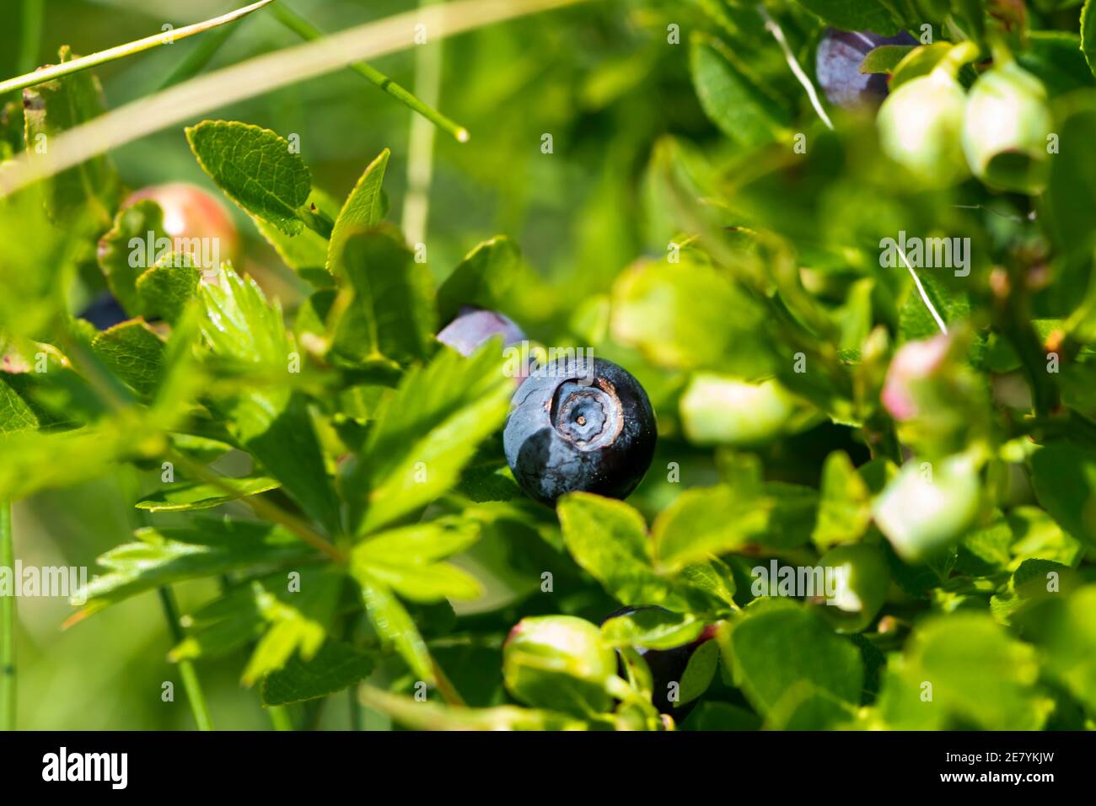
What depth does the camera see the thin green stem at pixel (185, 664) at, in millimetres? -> 93 millimetres
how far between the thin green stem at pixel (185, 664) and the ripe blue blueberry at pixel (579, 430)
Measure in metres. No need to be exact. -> 0.03 metres
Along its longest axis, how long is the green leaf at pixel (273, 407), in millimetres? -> 14 millimetres
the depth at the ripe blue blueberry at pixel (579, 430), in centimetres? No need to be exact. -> 8 centimetres
